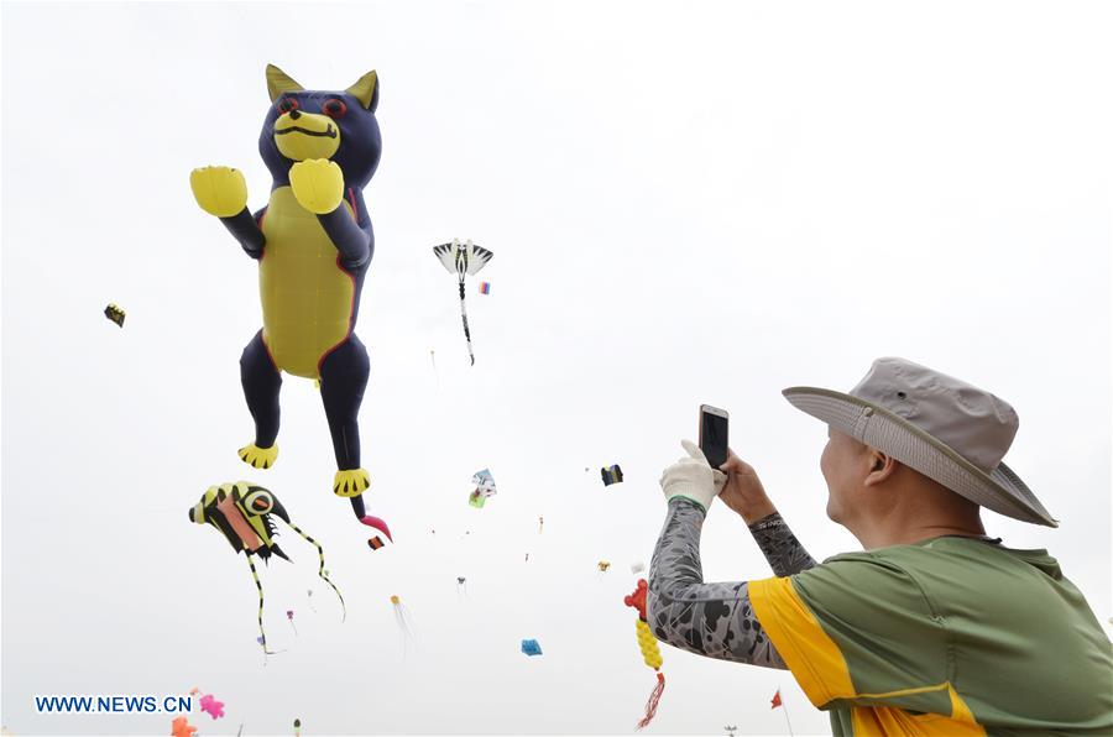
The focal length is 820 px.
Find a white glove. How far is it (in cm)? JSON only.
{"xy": [693, 477], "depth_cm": 119.6}
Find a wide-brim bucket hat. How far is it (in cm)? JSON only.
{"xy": [933, 432], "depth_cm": 103.4}
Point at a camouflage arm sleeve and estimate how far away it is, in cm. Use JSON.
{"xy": [700, 600], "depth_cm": 97.8}
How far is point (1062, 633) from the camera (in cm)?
89.7
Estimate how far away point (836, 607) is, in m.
0.902
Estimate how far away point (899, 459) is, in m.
1.035
